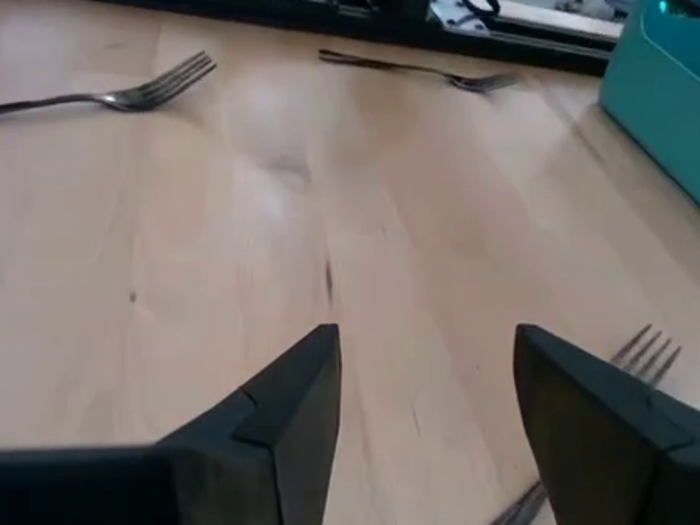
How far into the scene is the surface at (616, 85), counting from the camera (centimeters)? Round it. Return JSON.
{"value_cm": 44}
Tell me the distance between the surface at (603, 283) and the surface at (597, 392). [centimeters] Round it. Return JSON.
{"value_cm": 25}
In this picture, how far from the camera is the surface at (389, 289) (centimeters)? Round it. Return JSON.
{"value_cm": 26}
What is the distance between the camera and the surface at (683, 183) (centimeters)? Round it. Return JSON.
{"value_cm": 39}
